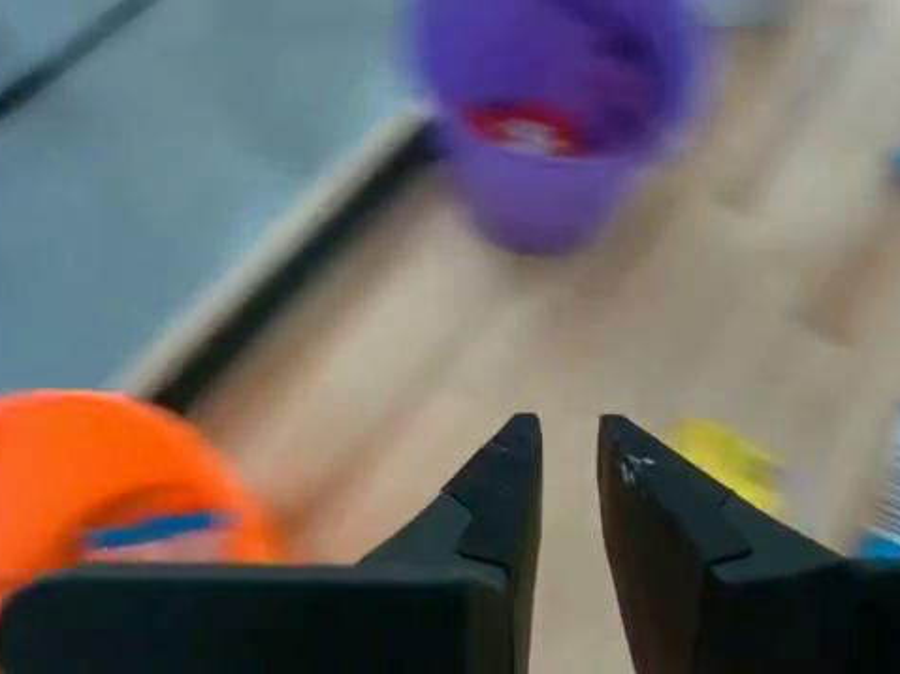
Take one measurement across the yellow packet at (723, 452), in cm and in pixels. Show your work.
Physical size ≈ 6.6 cm
Edges: (680, 422), (779, 491)
Size in pixels = √((779 - 680)² + (491 - 422)²) = 121 px
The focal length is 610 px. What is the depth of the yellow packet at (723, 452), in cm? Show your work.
Distance = focal length · physical size / size in pixels = 610 · 6.6 / 121 = 33.3 cm
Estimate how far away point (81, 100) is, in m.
1.410
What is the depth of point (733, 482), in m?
0.315
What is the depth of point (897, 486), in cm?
33.1
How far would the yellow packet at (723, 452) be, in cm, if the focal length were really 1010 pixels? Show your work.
Distance = focal length · physical size / size in pixels = 1010 · 6.6 / 121 = 55.1 cm
